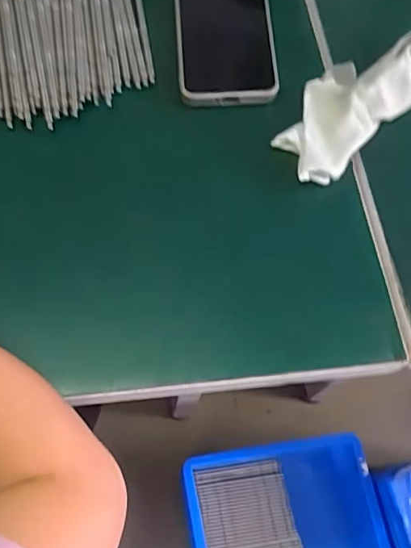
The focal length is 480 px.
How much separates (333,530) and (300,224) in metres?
0.671

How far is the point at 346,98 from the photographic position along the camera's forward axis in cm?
39.2

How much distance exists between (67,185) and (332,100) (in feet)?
0.679

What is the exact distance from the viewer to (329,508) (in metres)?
0.820

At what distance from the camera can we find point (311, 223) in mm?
382

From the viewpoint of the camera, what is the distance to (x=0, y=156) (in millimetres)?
360

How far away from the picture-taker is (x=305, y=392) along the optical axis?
1.029m

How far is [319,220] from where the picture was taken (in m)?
0.381

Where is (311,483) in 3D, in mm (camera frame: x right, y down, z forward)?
(187, 377, 832)

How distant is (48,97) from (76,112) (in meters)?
0.023

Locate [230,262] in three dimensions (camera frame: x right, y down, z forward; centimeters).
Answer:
(1.8, -0.6, 40.4)

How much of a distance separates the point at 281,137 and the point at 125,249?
0.469ft

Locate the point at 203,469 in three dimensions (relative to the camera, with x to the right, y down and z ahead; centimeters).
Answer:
(-0.4, 35.3, 81.9)

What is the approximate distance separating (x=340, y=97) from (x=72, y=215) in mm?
218

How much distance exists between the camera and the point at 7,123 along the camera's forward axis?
1.203 feet

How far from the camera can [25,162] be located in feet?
1.186

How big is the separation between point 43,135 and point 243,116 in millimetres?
152

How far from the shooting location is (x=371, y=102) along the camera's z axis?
1.287 feet
